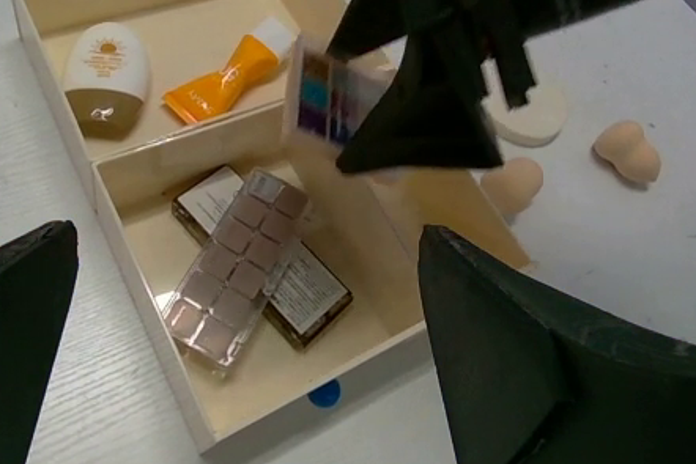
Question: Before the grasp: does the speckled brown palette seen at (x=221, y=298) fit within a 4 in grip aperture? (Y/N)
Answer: Y

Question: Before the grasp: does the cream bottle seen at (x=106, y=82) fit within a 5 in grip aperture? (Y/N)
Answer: Y

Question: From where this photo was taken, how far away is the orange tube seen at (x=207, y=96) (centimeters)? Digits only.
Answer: 45.4

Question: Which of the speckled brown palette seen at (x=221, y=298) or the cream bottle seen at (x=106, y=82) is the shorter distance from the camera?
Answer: speckled brown palette

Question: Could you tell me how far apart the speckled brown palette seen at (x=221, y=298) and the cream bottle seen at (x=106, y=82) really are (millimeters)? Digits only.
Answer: 174

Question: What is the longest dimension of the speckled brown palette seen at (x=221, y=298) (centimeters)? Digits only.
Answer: 12.6

